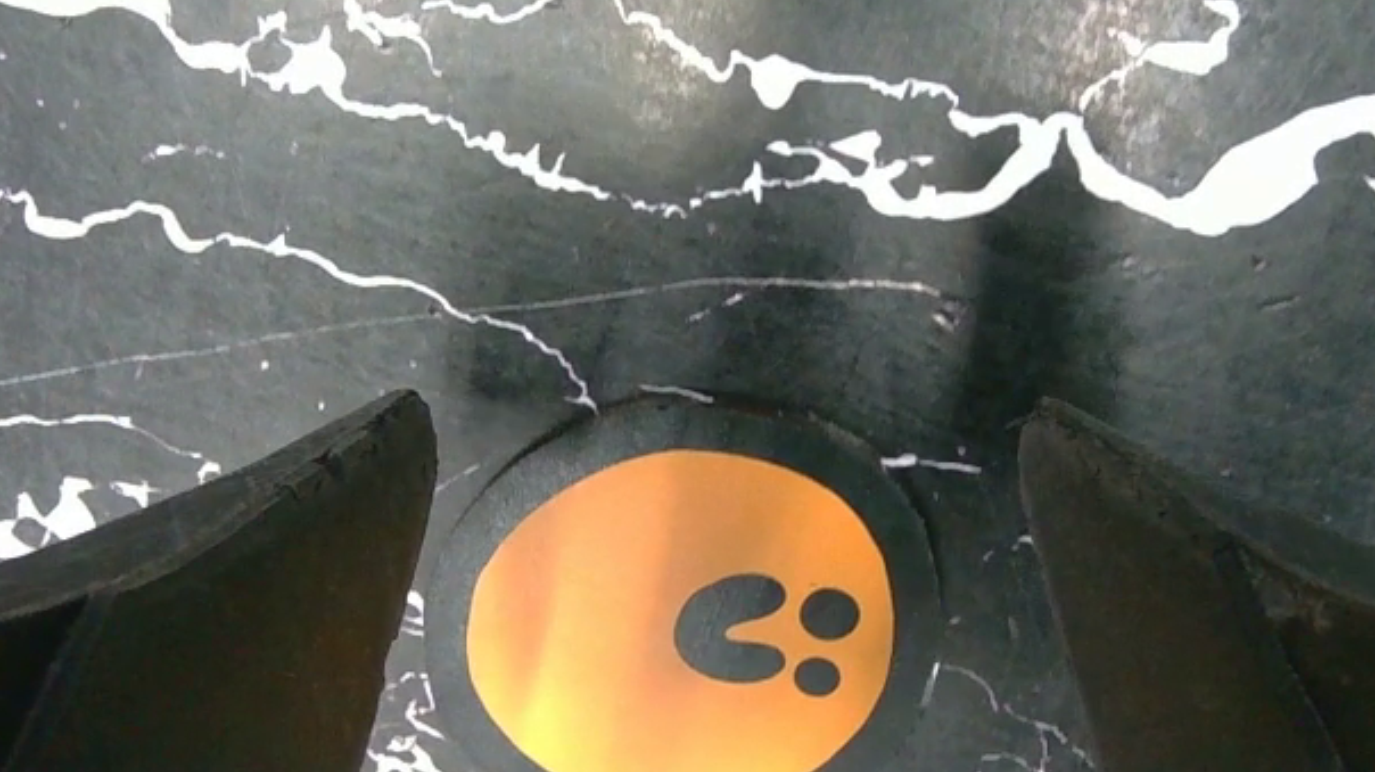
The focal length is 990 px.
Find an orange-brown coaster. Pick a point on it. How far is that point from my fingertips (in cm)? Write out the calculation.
Where the fingertips would meet: at (724, 416), depth ≈ 14.9 cm
Orange-brown coaster: at (681, 606), depth ≈ 16.6 cm
Ahead = object depth − fingertip depth = 16.6 − 14.9 = 1.7 cm
Right of the fingertips ≈ -0.7 cm
Down from the fingertips ≈ 3.4 cm
Straight-line distance = √(ahead² + right² + down²) = √(1.7² + (-0.7)² + 3.4²) = 3.9 cm
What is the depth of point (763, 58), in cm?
14.1
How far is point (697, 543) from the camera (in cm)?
16.2
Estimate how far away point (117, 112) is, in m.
0.15
